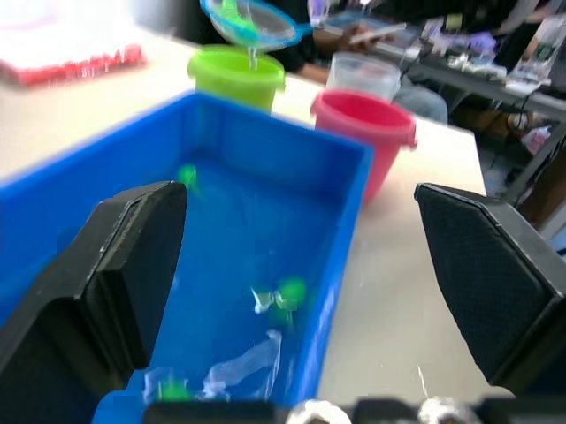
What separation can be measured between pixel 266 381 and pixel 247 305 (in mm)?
50

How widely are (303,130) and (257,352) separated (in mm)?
205

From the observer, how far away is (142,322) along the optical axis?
0.216 feet

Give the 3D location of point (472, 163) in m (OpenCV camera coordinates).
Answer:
(0.302, -0.074, 0.544)

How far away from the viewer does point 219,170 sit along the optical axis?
14.49 inches

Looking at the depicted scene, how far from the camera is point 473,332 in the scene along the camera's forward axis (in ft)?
0.24

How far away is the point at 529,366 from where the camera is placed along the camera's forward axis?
0.06 meters

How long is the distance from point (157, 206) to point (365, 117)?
14.95 inches

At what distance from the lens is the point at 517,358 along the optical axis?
63mm

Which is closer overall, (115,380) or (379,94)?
(115,380)

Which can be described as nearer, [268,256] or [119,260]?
[119,260]

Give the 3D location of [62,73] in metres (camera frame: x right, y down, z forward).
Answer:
(-0.318, -0.199, 0.500)

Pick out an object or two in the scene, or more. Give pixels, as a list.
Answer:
- clear cup (364, 72)

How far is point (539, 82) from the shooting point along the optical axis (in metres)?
1.18

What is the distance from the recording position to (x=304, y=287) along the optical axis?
0.806 ft

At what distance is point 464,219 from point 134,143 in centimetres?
26.1

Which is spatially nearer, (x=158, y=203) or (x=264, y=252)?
(x=158, y=203)

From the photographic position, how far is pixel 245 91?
37.3 centimetres
